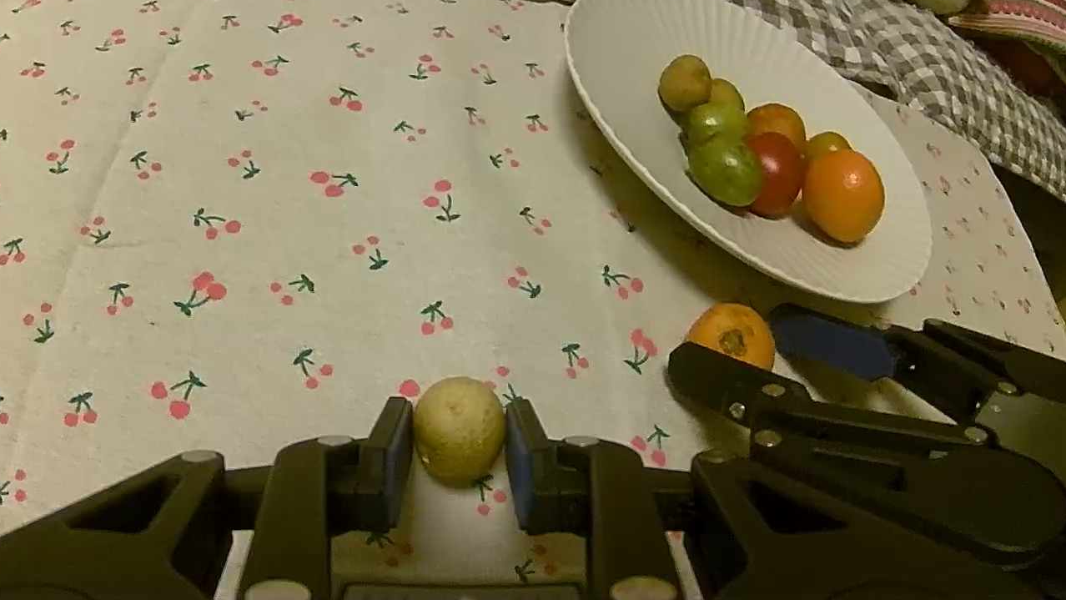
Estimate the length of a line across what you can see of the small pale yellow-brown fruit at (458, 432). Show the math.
Actual size ≈ 2.7 cm
Edge pixels: (458, 377), (458, 484)
Apparent size = 484 − 377 = 107 px
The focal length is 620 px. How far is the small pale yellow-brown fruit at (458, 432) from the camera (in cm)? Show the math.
Depth = focal length × actual size / apparent size = 620 × 2.7 / 107 = 15.6 cm
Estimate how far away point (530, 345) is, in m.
0.21
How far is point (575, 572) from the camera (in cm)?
16.4
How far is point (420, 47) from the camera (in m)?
0.28
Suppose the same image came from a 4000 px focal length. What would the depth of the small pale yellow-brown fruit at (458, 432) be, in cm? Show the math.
Depth = focal length × actual size / apparent size = 4000 × 2.7 / 107 = 100.9 cm
